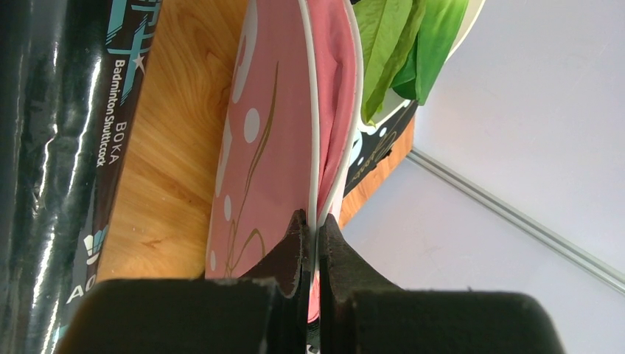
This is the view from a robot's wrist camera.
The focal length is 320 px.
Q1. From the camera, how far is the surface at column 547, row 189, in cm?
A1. 66.6 cm.

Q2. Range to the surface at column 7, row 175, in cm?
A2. 16.8 cm.

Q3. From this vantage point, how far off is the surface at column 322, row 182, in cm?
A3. 12.3 cm.

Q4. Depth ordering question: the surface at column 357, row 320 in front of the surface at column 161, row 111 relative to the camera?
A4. Yep.

